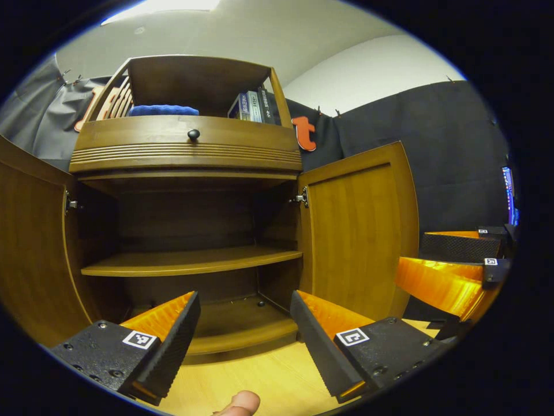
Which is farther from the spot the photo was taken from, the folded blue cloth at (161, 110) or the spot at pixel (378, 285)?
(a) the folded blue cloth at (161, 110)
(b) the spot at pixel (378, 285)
a
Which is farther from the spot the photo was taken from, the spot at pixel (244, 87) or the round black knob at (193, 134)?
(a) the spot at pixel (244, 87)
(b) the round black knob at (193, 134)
a
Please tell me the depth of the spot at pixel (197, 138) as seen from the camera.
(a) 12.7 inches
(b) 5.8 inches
a
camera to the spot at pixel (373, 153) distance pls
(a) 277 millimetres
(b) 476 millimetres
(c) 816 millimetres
a
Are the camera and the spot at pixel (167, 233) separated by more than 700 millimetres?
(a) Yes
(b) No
b
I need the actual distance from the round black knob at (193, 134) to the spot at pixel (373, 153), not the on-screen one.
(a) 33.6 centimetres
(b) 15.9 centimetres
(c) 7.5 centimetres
a
